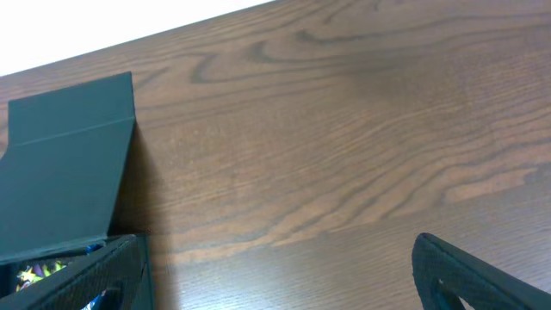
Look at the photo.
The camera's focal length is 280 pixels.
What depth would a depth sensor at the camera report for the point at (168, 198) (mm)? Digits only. 381
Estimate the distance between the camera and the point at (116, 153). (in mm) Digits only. 370
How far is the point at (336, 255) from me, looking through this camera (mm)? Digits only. 346
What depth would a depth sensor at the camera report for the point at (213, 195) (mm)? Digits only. 376
